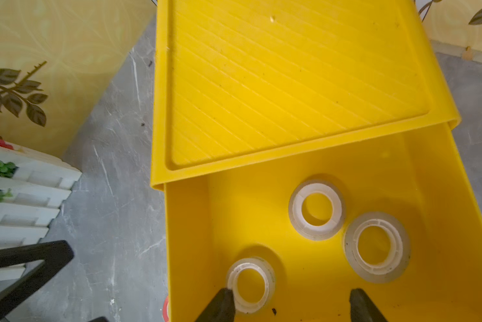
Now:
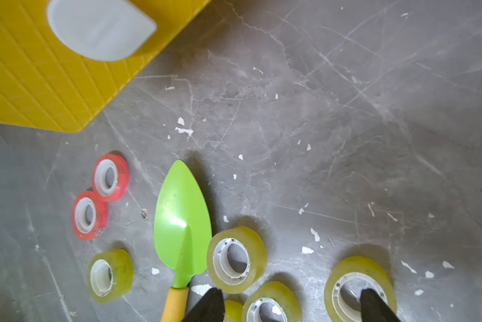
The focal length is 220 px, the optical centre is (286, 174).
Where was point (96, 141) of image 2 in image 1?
hidden
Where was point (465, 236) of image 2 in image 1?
out of view
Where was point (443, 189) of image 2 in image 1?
out of view
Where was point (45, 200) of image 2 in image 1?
[137, 267]
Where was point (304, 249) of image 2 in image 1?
out of view
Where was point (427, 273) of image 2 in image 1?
out of view
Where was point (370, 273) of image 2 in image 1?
out of view
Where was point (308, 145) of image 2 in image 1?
out of view
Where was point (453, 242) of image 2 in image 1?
out of view
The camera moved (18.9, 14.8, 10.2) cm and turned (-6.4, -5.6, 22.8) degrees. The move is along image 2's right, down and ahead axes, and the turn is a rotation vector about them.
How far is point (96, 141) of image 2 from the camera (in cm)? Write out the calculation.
Match in image 1: hidden, so can't triangulate
Depth by eye ~ 27.5 cm
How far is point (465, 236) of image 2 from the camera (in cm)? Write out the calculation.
Match in image 1: out of view, so can't triangulate
Depth by eye ~ 14.5 cm
